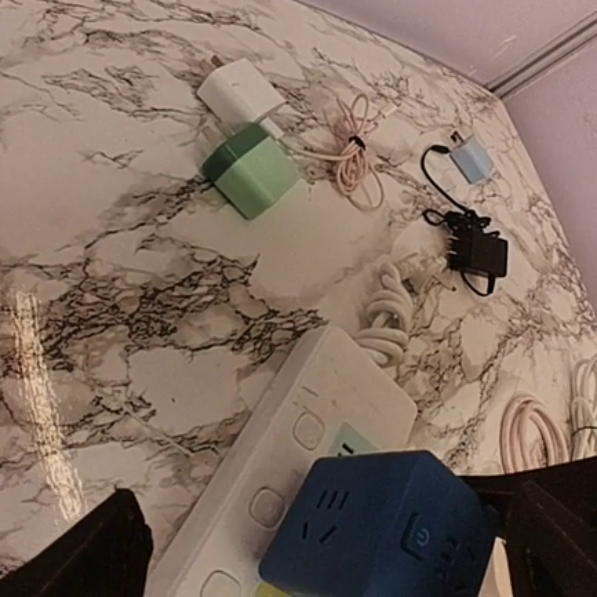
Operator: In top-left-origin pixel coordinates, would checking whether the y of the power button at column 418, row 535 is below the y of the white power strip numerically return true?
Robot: No
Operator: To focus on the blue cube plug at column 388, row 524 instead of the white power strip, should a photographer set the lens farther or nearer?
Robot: Nearer
